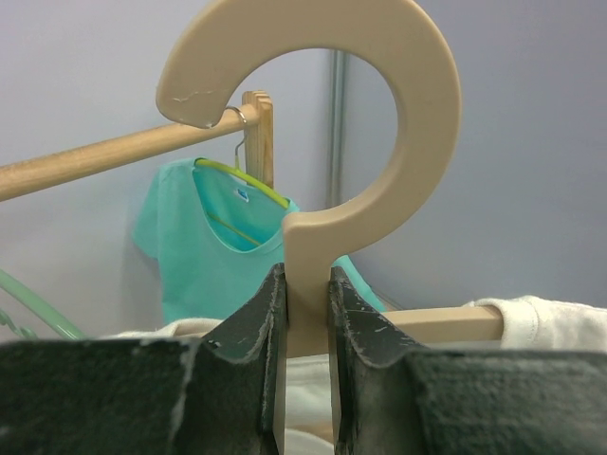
What distance separates the spot at pixel 94,86 from the camera?
1: 57.5 centimetres
2: 85.0 centimetres
3: 125.6 centimetres
Answer:
1
Tell me how far into the scene the spot at pixel 399,84 sits, measured from the camera.
1: 5.4 centimetres
2: 9.2 centimetres
Answer:
2
The spot at pixel 70,74 and the spot at pixel 423,221: how much farther off is the second one?
1: 17.1 centimetres
2: 84.6 centimetres
3: 49.7 centimetres
4: 29.2 centimetres
Answer:
4
